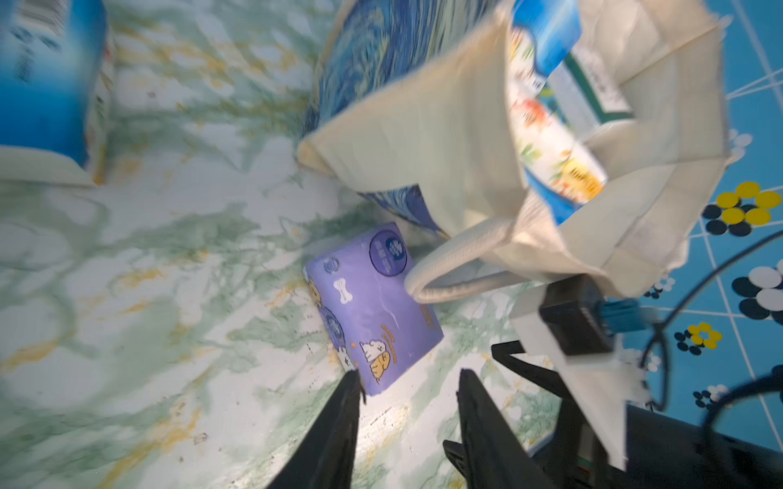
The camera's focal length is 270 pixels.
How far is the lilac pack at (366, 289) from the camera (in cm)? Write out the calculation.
True size ≈ 13.0 cm
Opposite edges: (347, 244), (403, 372)
Size in pixels = √((403 - 347)² + (372 - 244)²) = 140 px
Distance from the camera = focal length · true size / size in pixels = 270 · 13.0 / 140 = 25.1 cm
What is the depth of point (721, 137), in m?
0.230
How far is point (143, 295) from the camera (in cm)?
22.5
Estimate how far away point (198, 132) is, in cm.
27.0
